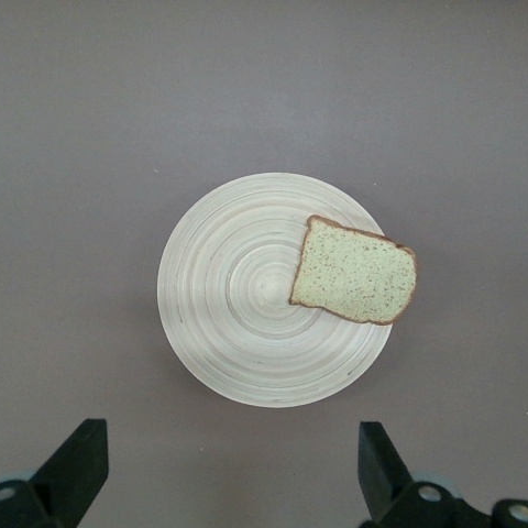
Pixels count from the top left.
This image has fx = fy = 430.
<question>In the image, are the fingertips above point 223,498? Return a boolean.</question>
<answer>True</answer>
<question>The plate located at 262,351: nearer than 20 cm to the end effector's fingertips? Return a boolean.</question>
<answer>False</answer>
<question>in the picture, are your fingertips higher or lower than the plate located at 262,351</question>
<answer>Lower</answer>
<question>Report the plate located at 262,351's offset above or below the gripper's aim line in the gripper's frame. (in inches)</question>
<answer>3.2 down</answer>
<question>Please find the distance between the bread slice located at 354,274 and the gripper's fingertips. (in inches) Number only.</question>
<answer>14.8</answer>
